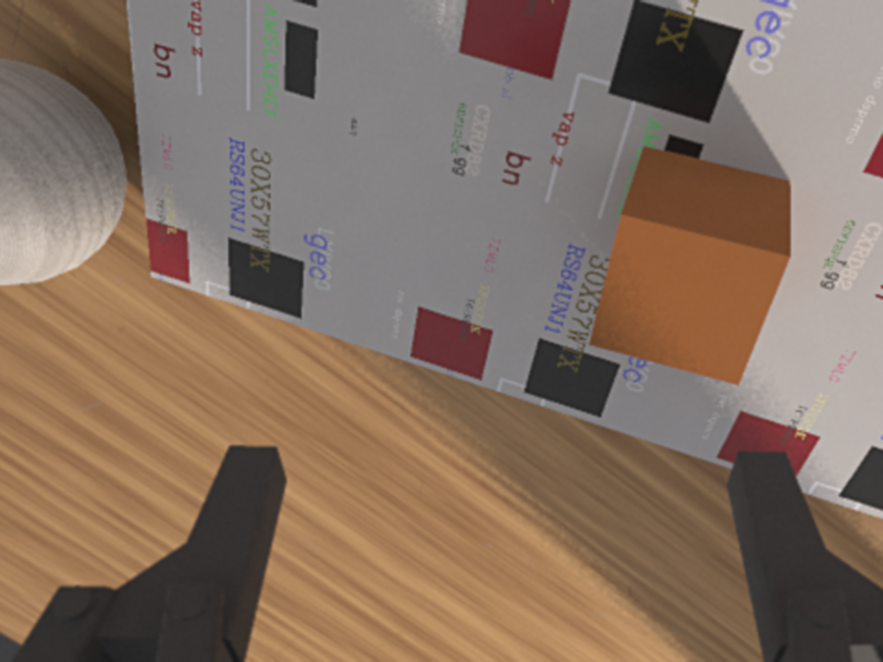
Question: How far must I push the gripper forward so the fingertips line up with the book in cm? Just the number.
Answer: 8.0

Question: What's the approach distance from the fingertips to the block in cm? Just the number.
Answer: 4.0

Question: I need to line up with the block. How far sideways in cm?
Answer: right 3.4

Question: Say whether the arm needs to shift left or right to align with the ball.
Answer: left

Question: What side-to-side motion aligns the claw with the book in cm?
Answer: right 0.4

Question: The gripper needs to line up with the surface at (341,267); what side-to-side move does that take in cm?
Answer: left 4.3

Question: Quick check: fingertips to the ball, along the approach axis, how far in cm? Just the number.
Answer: 8.3

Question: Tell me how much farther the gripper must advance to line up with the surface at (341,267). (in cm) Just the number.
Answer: 8.7

